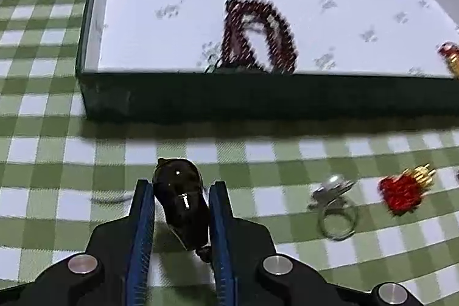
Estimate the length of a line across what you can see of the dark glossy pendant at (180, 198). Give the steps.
Physical size ≈ 3.3 cm
Edge pixels: (172, 158), (192, 252)
Size in pixels = √((192 − 172)² + (252 − 158)²) = 96 px
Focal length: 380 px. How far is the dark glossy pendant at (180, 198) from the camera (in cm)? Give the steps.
Distance = focal length × physical size ÷ size in pixels = 380 × 3.3 ÷ 96 = 13.1 cm
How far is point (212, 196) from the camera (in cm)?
11.6
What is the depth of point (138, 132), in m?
0.185
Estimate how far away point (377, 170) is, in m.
0.180
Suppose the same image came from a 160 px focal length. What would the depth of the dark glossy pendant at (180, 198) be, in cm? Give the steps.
Distance = focal length × physical size ÷ size in pixels = 160 × 3.3 ÷ 96 = 5.5 cm
